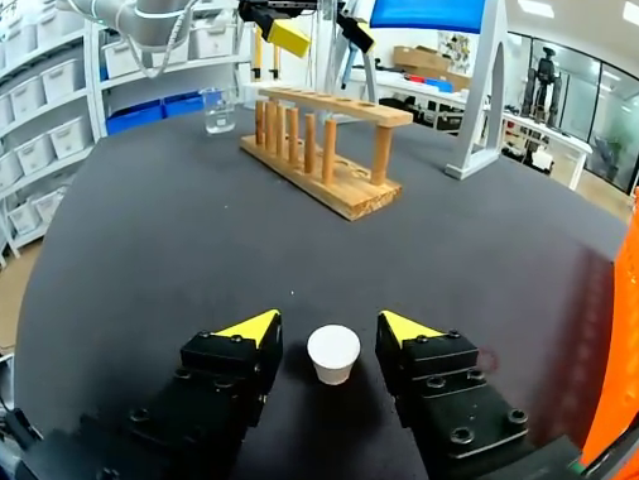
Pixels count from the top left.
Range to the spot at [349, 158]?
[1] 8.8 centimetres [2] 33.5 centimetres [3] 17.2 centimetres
2
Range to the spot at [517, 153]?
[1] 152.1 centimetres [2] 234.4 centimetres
2
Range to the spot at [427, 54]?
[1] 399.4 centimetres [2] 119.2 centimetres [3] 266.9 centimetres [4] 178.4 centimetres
3
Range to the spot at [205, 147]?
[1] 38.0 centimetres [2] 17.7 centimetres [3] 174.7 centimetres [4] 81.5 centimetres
1
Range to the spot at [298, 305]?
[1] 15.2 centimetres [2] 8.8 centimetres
1
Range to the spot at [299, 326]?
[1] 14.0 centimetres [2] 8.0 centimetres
1
